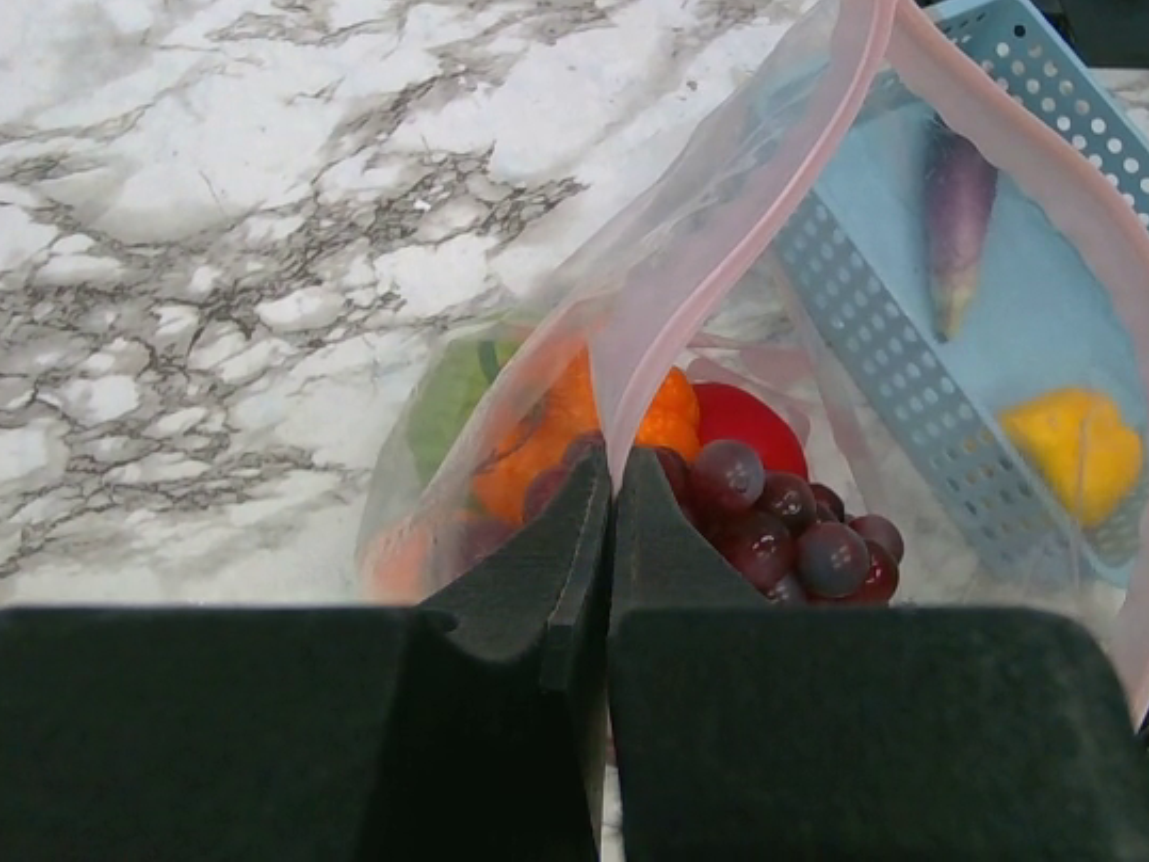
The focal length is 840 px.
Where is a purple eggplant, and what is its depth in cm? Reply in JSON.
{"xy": [962, 180], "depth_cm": 51.5}
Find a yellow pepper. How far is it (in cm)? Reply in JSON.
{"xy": [1071, 434], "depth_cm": 40.2}
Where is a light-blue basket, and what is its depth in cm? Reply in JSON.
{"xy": [838, 248], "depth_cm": 42.1}
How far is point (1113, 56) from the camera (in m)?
0.599
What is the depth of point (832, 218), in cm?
41.5
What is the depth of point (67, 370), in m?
0.376
